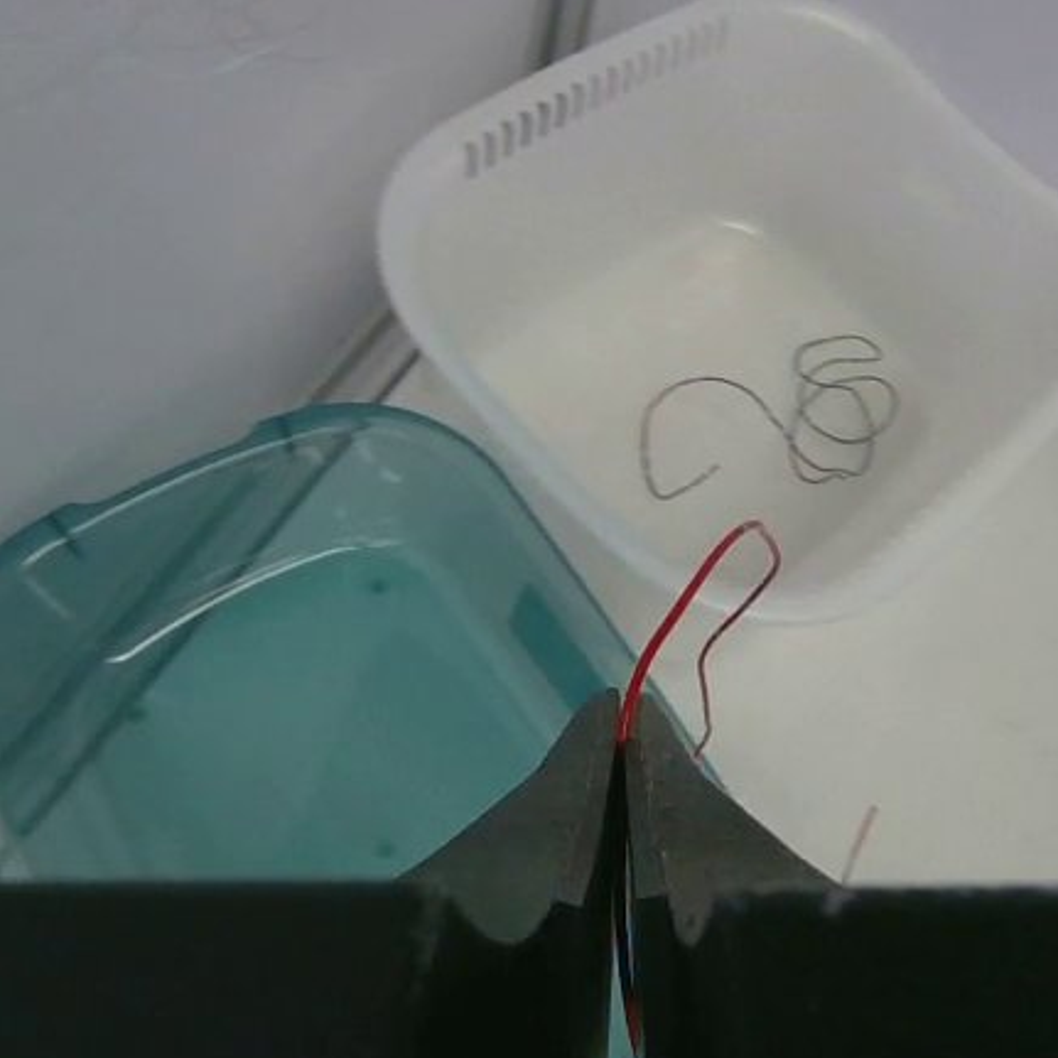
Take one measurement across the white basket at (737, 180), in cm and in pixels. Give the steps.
Physical size ≈ 29.2 cm
Opposite edges: (531, 79), (962, 520)
Size in the image = √((962 − 531)² + (520 − 79)²) = 617 px
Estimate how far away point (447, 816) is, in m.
0.466
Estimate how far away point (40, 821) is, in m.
0.425
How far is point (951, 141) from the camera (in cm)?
54.5
